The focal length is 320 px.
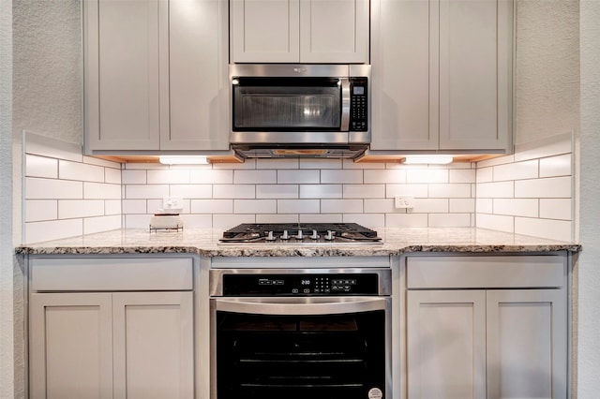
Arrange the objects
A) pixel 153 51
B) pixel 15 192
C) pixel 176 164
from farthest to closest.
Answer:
1. pixel 176 164
2. pixel 153 51
3. pixel 15 192

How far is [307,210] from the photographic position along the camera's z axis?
2.04 metres

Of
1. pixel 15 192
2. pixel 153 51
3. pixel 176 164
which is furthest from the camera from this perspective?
pixel 176 164

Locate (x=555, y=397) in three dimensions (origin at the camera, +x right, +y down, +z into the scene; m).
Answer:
(1.12, 0.87, 1.40)

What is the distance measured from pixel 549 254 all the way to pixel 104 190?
2.31 m

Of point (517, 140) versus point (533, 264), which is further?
point (517, 140)

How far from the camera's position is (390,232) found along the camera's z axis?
1.86 m

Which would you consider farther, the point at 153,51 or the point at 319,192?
the point at 319,192

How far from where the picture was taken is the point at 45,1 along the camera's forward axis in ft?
4.73

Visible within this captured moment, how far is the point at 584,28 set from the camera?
135 cm

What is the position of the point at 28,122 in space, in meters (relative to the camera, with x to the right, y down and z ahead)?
(-1.15, -0.33, 1.36)

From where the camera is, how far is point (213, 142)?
1.67m

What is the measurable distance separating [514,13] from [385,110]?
82 centimetres

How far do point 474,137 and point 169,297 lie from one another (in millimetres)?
1680

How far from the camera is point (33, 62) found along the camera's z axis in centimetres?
139

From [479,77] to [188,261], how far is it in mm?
1694

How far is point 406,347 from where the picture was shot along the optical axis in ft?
4.59

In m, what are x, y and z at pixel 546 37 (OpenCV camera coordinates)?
(1.14, -0.75, 1.48)

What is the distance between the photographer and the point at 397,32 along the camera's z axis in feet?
5.39

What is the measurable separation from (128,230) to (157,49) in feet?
3.48

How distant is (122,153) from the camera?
1.67 m

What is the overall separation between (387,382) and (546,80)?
155cm
